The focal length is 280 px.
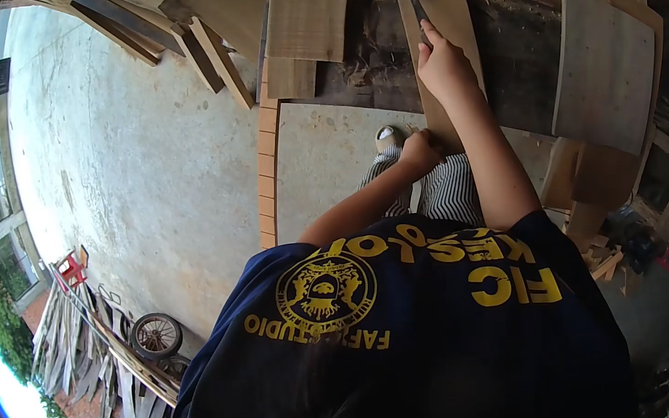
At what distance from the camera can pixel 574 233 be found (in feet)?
1.613

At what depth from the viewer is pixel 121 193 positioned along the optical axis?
191.5cm

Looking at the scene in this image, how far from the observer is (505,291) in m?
0.198

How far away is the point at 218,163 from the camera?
1564 millimetres

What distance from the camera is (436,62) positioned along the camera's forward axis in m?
0.325

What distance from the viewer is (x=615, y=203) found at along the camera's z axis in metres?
0.398

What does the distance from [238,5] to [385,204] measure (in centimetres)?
74.9

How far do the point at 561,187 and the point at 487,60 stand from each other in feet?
1.049

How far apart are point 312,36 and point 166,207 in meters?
1.824

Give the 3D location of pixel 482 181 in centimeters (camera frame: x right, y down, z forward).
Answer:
(18.6, -3.3, 32.1)

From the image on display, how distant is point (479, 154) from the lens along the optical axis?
30.9cm

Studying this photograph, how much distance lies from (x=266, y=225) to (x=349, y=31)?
0.482m

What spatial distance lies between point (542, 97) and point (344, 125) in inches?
38.22

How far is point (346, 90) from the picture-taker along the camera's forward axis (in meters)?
0.517

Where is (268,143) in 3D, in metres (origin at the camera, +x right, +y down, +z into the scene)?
(-0.143, -0.138, 0.586)

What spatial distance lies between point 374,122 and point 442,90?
0.959 m

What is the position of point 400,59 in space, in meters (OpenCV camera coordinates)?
(0.119, -0.282, 0.469)

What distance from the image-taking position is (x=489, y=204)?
0.317 meters
